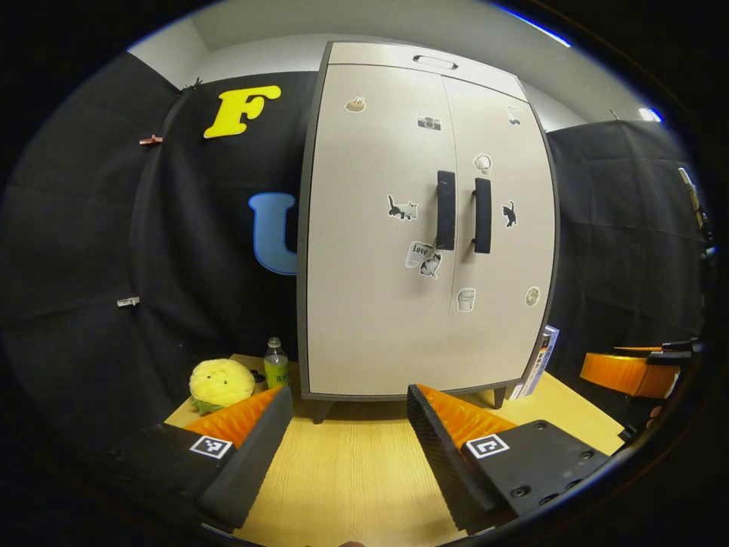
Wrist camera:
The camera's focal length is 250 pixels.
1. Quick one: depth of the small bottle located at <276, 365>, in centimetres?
51.9 centimetres
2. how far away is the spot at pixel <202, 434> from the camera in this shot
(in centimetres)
6.6 centimetres
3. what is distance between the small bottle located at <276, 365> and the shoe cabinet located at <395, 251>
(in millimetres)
419 millimetres
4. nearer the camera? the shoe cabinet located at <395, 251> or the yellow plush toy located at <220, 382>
the shoe cabinet
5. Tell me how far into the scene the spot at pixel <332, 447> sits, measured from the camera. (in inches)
14.8 inches
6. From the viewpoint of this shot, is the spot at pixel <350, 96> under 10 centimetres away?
no
